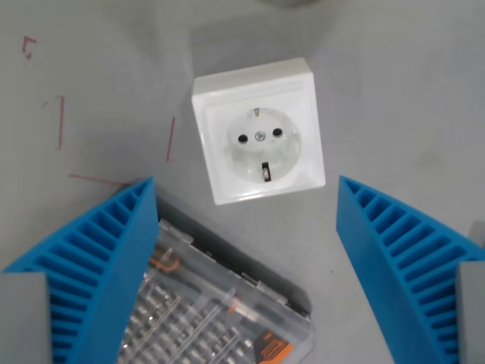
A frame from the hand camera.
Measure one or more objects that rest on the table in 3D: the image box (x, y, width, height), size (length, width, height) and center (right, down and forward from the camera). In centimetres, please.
- white power socket: [192, 58, 133, 147], [6.2, 6.0, 5.1], [0.9, -3.1, 25.5] cm

